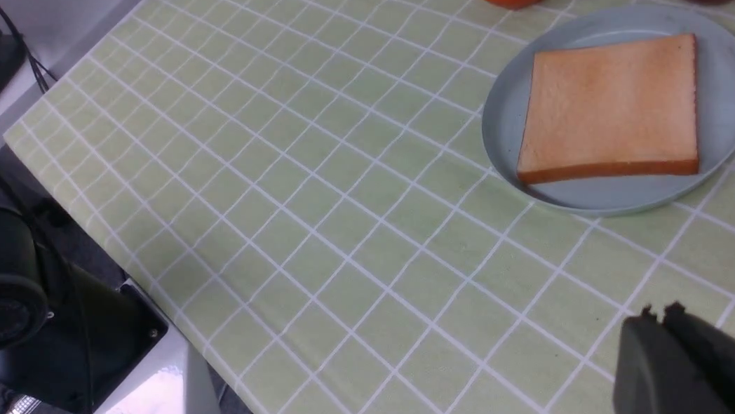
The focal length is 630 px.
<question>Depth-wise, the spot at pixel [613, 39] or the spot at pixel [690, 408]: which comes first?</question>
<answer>the spot at pixel [690, 408]</answer>
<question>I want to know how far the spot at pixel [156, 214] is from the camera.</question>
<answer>about 62.6 centimeters</answer>
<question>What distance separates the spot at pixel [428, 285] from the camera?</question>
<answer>about 44.7 centimeters</answer>
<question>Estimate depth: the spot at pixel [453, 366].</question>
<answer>about 40.5 centimeters</answer>
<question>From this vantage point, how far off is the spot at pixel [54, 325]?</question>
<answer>about 47.1 centimeters</answer>
